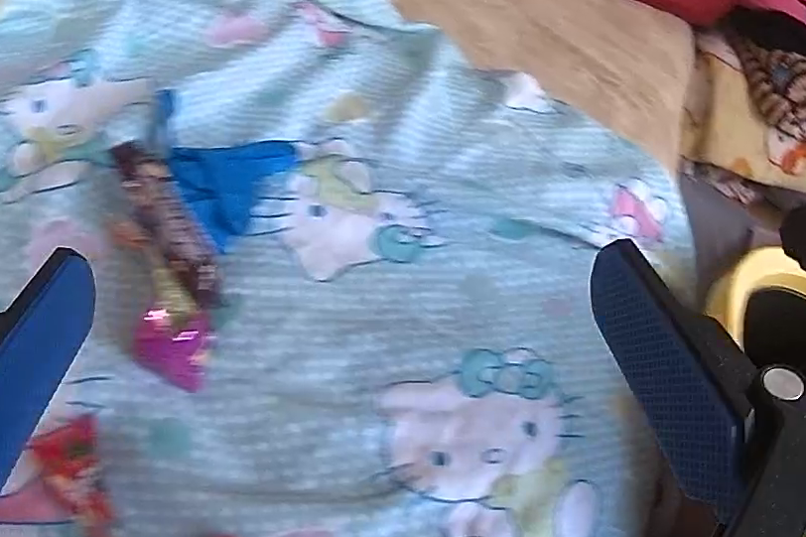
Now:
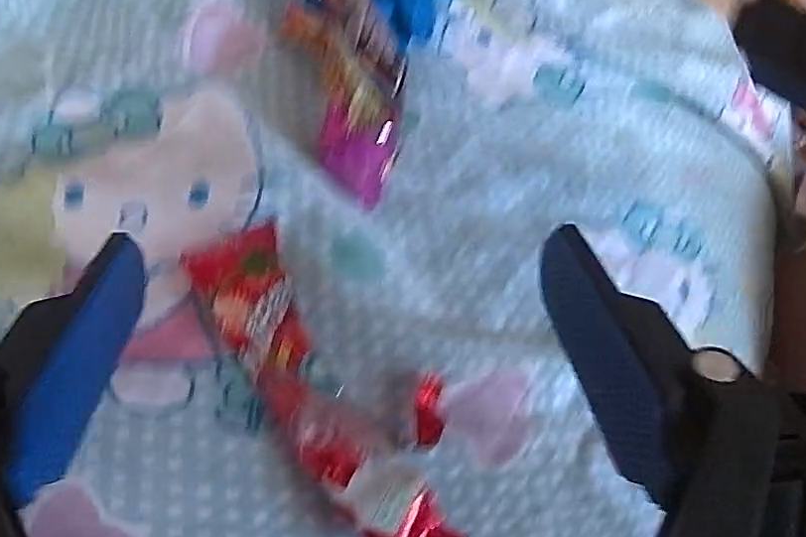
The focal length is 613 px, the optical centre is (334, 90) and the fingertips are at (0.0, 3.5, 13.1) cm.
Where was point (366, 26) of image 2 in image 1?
[174, 230]
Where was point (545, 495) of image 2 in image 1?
out of view
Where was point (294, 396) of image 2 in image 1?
out of view
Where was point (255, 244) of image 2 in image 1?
[78, 435]
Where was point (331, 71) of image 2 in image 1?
[147, 275]
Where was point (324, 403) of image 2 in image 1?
out of view
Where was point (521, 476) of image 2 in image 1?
out of view
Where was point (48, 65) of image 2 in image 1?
out of view
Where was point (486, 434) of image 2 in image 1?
out of view
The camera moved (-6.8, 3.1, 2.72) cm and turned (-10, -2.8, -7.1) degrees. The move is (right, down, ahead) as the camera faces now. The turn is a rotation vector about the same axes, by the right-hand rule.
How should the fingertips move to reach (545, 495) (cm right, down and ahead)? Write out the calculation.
Same point in image 1: out of view, so can't triangulate
Depth: about 14.4 cm
Right of the camera: about 6.2 cm
Down from the camera: about 12.0 cm
From the fingertips = (right, down, depth) - fingertips = (6.2, 12.0, 14.4) - (0.0, 3.5, 13.1) = (6.2, 8.5, 1.3) cm
Would closing now pinch that exact spot? no
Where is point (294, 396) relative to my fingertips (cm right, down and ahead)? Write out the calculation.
Same point in image 1: out of view, so can't triangulate
Depth: about 14.1 cm
Right of the camera: about -1.0 cm
Down from the camera: about 7.8 cm
From the fingertips = (right, down, depth) - fingertips = (-1.0, 7.8, 14.1) - (0.0, 3.5, 13.1) = (-1.0, 4.3, 1.0) cm
Would closing now pinch that exact spot? no
